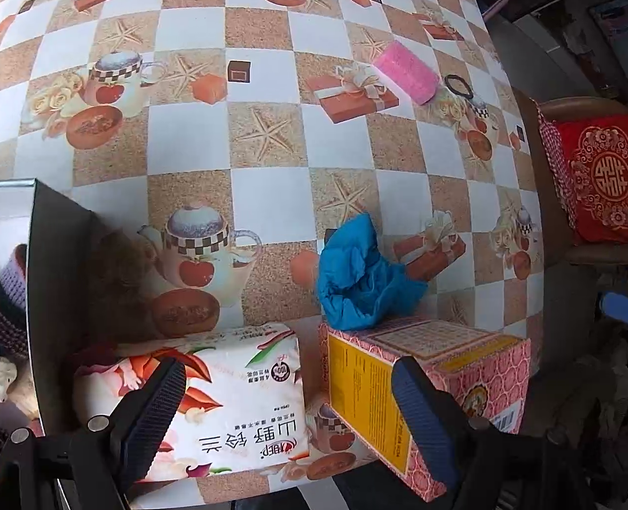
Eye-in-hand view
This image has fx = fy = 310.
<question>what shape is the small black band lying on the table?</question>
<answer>it's a ring, like a small loop.</answer>
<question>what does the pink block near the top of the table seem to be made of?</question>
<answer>sponge or foam</answer>
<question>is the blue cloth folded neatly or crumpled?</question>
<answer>crumpled up</answer>
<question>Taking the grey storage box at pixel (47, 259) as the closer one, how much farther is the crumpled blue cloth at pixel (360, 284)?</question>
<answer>10.4 centimetres.</answer>
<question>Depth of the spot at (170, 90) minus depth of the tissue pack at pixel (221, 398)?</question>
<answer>5.1 centimetres.</answer>
